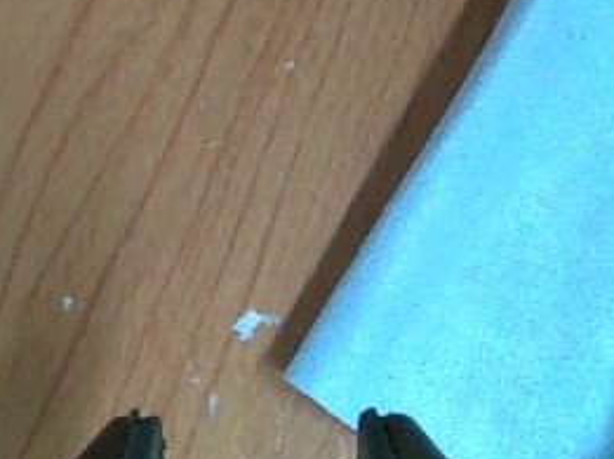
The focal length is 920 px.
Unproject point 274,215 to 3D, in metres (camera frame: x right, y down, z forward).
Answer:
(-0.006, -0.003, 0.150)

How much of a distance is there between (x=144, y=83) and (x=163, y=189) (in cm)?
1.7

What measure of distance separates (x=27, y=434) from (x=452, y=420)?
6.7 cm

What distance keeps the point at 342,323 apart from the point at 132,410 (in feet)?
0.114

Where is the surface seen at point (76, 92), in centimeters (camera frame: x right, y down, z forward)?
(-3.7, -2.2, 14.4)

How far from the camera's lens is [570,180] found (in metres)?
0.161

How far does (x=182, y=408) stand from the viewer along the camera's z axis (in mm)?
145

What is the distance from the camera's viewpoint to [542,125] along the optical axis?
6.28 inches

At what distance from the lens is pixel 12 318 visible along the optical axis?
14.0 cm

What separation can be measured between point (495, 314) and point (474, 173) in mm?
24

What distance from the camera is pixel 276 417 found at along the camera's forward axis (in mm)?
148

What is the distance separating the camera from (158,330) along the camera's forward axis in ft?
0.475

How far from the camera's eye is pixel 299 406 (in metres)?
0.149

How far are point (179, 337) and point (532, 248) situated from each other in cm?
6.1

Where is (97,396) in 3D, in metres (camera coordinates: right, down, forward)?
(-0.032, 0.025, 0.142)

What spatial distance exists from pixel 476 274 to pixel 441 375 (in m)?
0.017

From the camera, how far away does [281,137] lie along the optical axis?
0.151 metres

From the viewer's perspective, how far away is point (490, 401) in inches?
6.09
